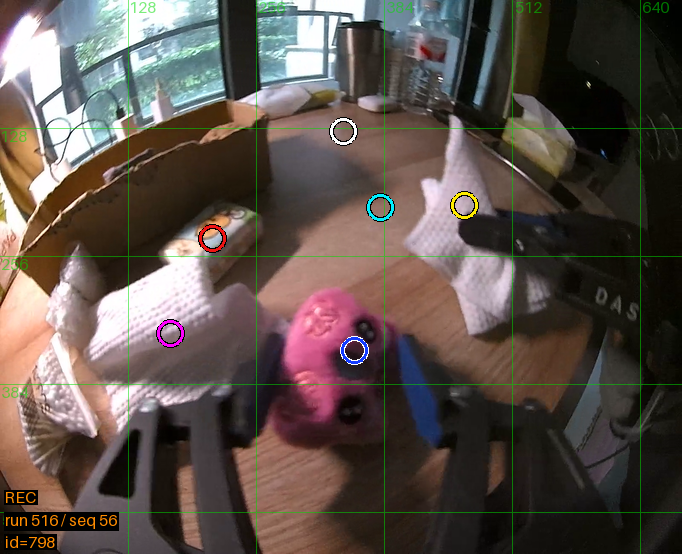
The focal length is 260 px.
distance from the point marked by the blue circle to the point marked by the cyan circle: 14 cm
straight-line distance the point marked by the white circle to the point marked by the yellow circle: 25 cm
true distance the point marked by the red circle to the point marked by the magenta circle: 7 cm
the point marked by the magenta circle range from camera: 10 cm
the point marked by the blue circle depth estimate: 10 cm
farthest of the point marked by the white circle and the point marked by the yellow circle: The point marked by the white circle
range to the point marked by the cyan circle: 21 cm
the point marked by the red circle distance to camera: 15 cm
